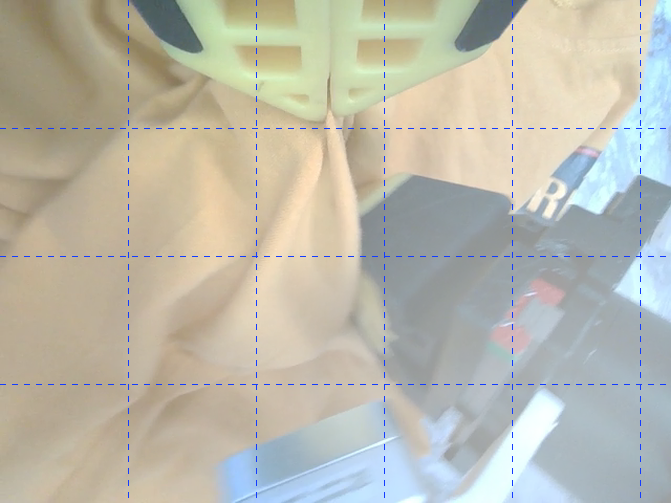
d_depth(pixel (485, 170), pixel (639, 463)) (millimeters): 125
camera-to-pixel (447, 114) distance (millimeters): 196
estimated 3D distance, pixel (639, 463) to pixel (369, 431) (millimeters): 60
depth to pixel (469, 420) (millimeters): 113
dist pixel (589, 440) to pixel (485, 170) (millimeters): 150
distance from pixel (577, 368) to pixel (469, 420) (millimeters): 33
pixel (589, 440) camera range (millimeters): 94
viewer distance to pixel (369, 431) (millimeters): 92
